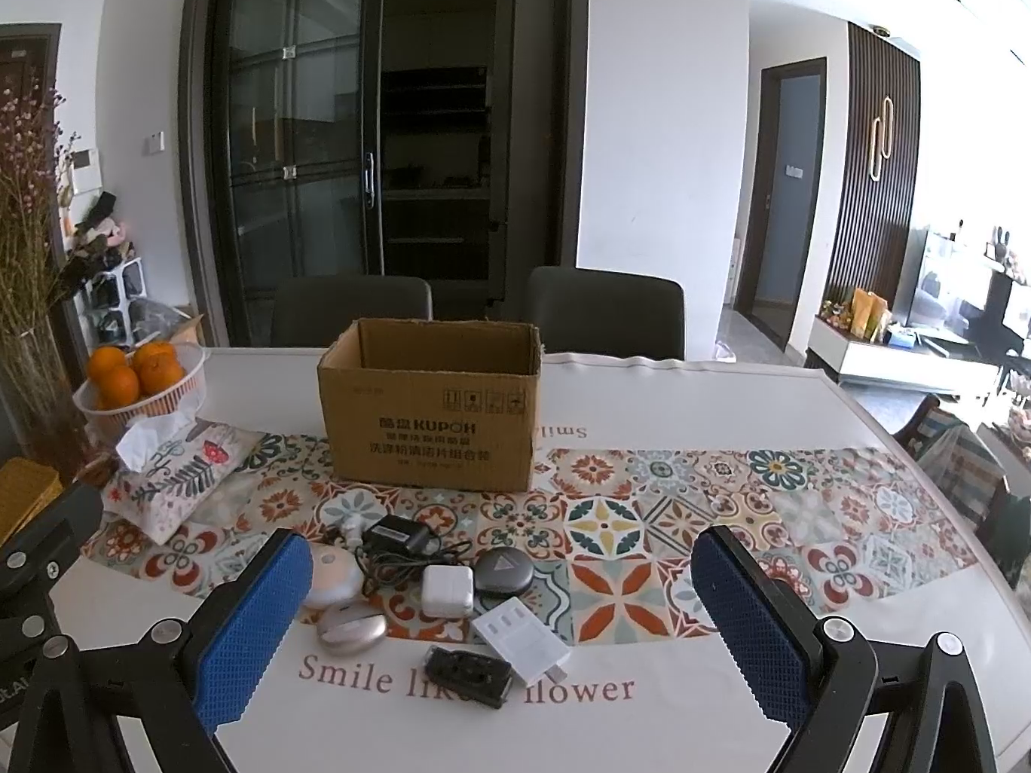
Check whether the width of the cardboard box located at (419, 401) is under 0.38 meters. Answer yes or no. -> yes
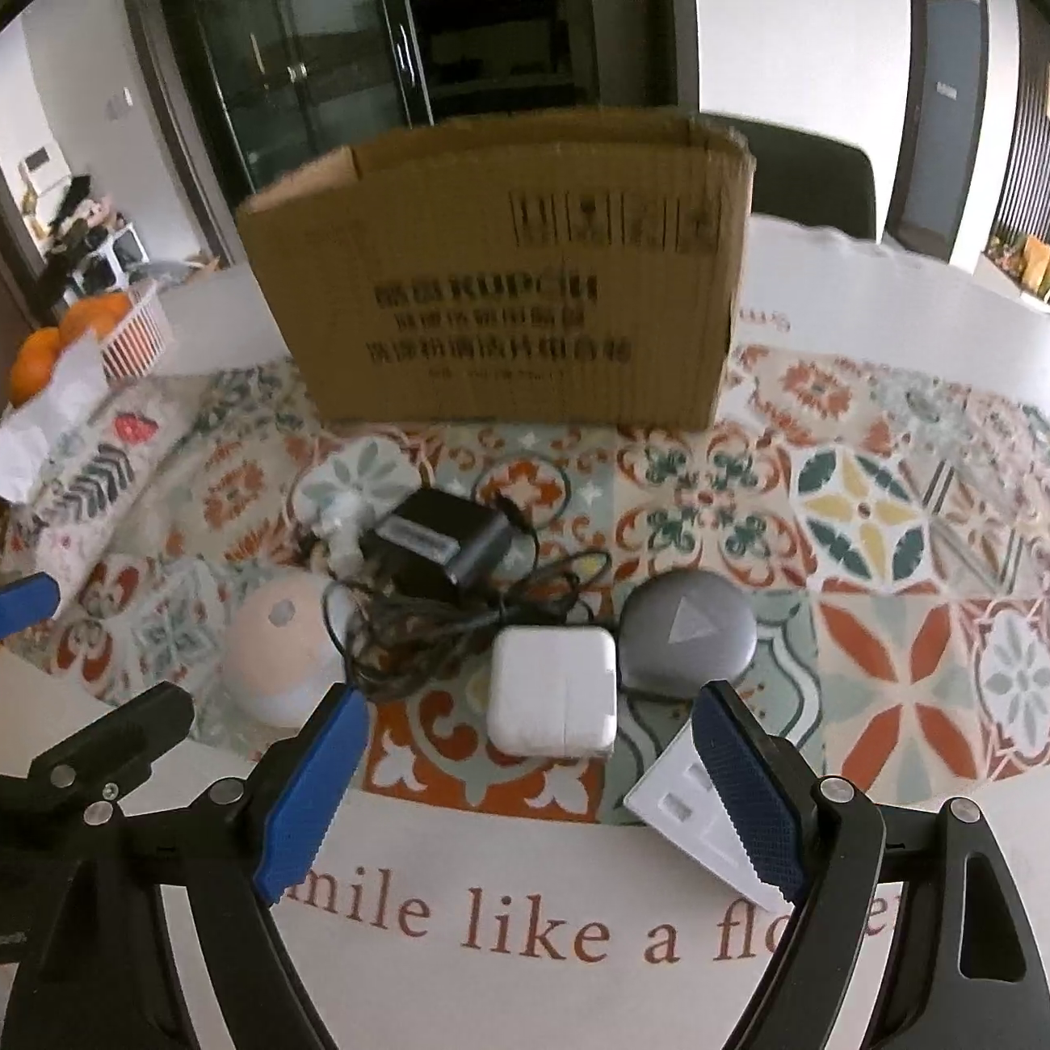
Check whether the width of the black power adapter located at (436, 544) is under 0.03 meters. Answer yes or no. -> no
